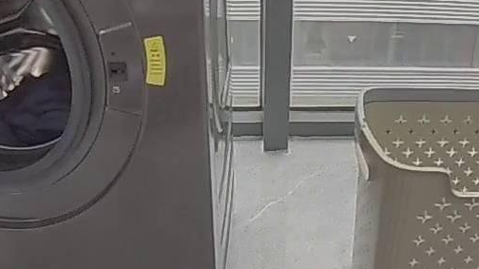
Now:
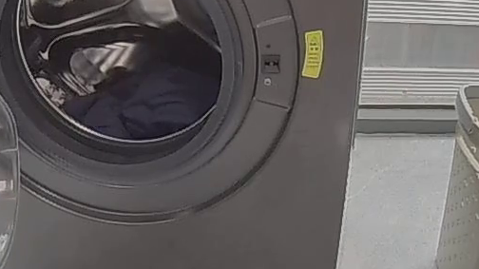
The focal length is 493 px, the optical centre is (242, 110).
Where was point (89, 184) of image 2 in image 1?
out of view
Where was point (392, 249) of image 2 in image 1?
[306, 257]
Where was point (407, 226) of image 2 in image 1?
[327, 233]
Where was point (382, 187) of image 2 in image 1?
[310, 192]
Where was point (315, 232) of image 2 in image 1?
[186, 242]
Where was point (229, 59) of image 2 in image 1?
[79, 67]
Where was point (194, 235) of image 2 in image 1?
[70, 242]
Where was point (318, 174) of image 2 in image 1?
[180, 183]
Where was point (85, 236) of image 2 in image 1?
out of view
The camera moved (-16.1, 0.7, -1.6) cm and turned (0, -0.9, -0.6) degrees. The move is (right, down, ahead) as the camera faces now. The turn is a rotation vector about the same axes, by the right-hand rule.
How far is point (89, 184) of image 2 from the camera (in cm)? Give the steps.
Match in image 1: out of view, so can't triangulate
Estimated depth ≈ 64.1 cm
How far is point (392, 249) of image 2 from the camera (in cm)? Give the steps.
Match in image 1: (306, 257)
Lens distortion: too large to triangulate
Estimated depth ≈ 93.6 cm
